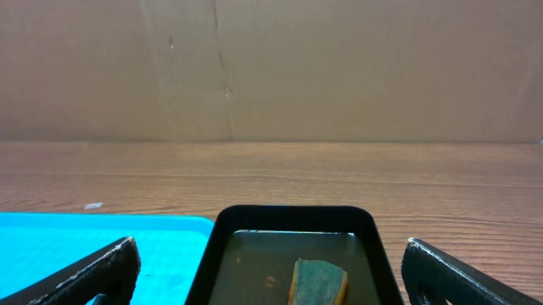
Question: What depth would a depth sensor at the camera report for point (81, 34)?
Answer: Around 58.5 centimetres

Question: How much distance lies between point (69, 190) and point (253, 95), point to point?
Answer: Around 39.8 centimetres

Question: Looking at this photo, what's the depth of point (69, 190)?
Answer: Around 49.8 centimetres

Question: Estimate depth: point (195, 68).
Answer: Around 59.3 centimetres

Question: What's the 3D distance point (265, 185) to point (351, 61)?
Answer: Around 30.4 centimetres

